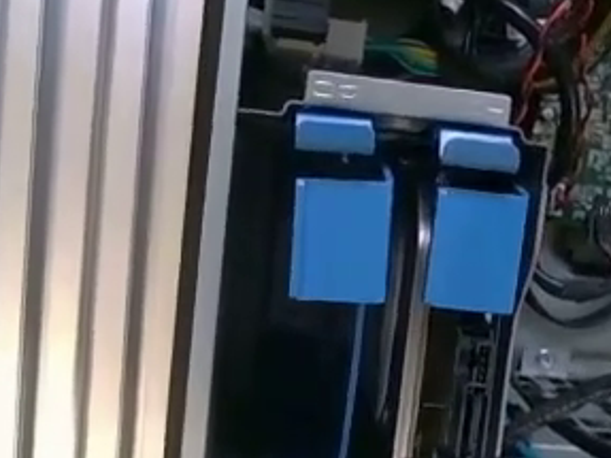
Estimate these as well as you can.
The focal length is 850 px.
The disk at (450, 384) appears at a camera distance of 188 mm.
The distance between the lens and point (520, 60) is 263 mm.
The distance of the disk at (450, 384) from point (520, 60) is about 121 mm.
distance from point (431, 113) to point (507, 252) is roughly 34 mm
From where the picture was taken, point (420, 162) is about 186 mm away.
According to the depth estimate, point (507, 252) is 180 mm from the camera.
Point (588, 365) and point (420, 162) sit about 187 mm from each other.
